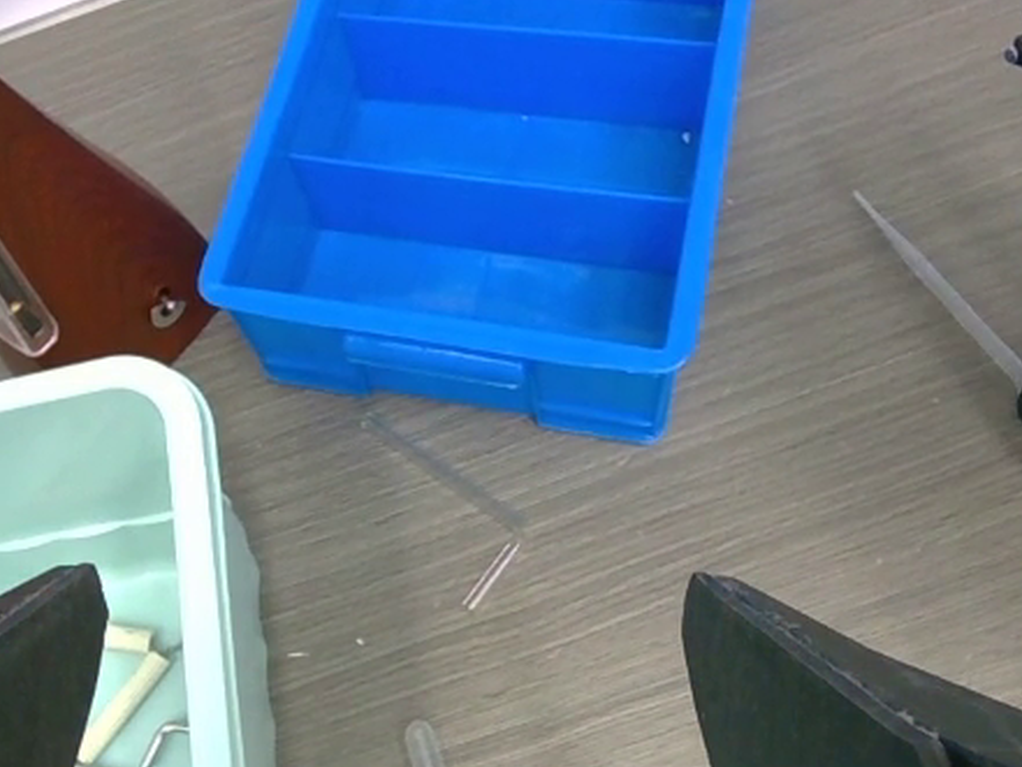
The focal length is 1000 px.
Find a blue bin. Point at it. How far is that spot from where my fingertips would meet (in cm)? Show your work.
Where the fingertips would meet: pixel (386, 594), depth ≈ 14.9 cm
Blue bin: pixel (466, 242), depth ≈ 48.3 cm
Forward = object depth - fingertip depth = 48.3 - 14.9 = 33.4 cm
Right of the fingertips ≈ 3.2 cm
Down from the fingertips ≈ -12.8 cm
Straight-line distance = √(forward² + right² + down²) = √(33.4² + 3.2² + (-12.8)²) = 35.9 cm
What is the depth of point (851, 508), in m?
0.421
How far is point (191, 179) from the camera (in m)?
0.538
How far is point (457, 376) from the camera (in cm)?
40.3
